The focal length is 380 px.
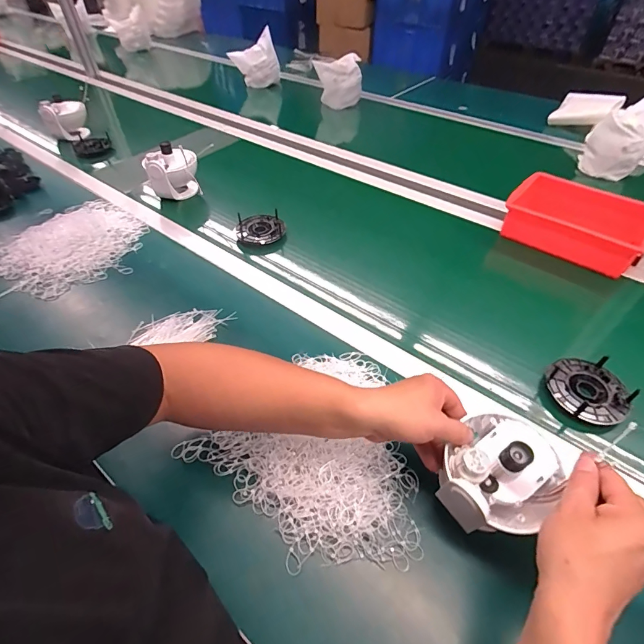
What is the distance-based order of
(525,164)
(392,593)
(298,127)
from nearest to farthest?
(392,593) → (525,164) → (298,127)

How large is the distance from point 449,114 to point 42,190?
1180 mm

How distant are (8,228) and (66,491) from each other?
2.672 ft

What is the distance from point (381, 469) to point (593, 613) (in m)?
0.220

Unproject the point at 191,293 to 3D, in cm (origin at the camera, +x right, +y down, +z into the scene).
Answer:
(-23.1, -5.1, 67.6)

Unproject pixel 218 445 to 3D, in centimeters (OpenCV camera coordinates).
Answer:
(-12.9, 15.3, 47.6)

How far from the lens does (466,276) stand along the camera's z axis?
3.041 feet

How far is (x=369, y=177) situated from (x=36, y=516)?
3.100ft

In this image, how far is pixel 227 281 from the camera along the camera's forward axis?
2.263 ft

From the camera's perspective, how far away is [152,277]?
703mm

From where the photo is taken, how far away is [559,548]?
28.4cm

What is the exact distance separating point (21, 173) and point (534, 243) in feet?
3.801

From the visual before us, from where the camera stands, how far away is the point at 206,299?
2.162 ft

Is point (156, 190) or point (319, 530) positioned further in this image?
point (156, 190)

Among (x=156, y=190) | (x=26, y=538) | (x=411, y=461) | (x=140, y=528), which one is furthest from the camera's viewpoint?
(x=156, y=190)

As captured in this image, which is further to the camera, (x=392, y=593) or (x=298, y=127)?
(x=298, y=127)

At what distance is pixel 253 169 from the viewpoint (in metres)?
1.026

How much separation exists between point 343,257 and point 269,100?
855 millimetres

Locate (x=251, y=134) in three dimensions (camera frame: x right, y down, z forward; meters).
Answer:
(-0.213, -0.569, 1.161)

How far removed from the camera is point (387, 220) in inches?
39.40

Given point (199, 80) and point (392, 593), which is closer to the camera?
point (392, 593)

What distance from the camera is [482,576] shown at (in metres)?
0.381

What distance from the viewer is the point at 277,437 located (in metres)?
0.464
